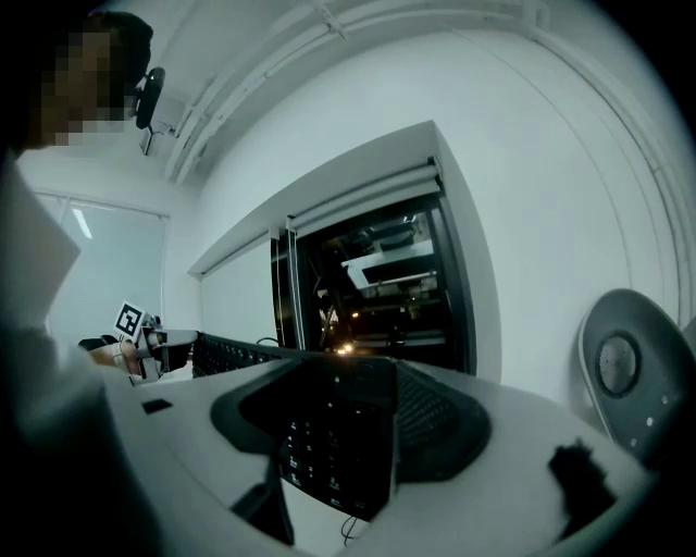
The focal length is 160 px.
the spot at (457,247) range from camera (millimetres)	528
camera proximity the spot at (484,286) vs the spot at (251,254)	spot at (484,286)
straight-line distance the spot at (457,247) to the spot at (432,155) (millimetres)	359
